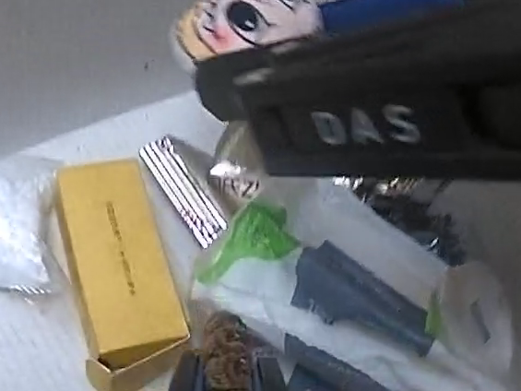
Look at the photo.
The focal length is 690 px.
Operator: Suppose the camera sits at the origin with axes x forward, y left, z up. Where, in centimetres, is the doll?
Robot: [19.5, -0.6, 5.7]
Operator: how far is the foil packet from the camera along each axis (x forward, y left, z up)? give three numbers in centimetres.
Robot: [25.7, 1.8, 0.8]
